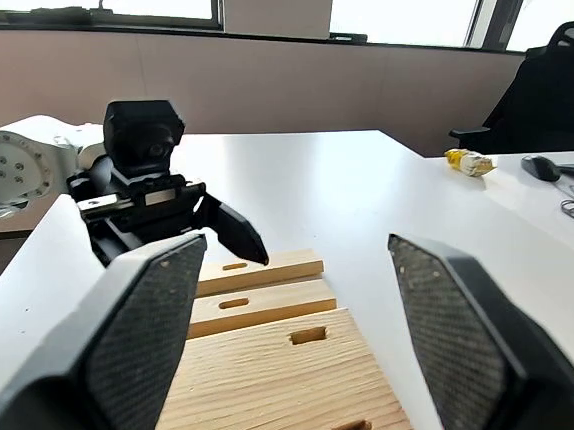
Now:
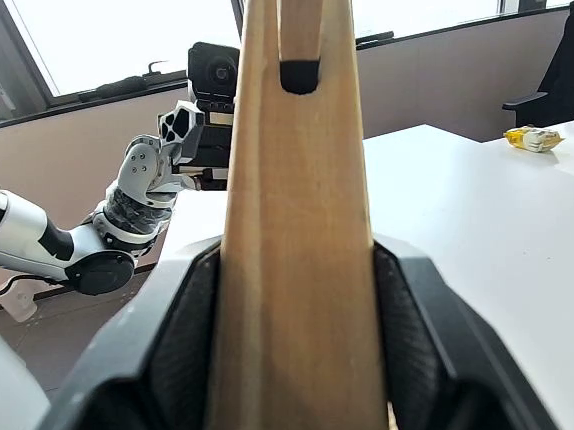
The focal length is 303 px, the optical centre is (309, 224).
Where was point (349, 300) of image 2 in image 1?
moved
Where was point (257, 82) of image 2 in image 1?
moved
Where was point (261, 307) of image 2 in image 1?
moved
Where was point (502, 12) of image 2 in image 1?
[468, 44]
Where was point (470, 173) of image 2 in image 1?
[408, 183]
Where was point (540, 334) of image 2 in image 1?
hidden
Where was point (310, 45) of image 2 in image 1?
moved
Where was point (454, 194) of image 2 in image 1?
[389, 199]
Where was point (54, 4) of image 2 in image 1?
out of view
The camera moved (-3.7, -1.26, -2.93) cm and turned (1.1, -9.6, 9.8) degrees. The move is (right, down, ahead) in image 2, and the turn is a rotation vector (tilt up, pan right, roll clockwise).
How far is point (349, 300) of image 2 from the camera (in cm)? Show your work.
In image 1: it moved, so can't triangulate
Depth by eye ≈ 7.6 cm
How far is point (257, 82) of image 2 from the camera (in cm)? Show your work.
In image 1: it moved, so can't triangulate
Depth by eye ≈ 9.5 cm
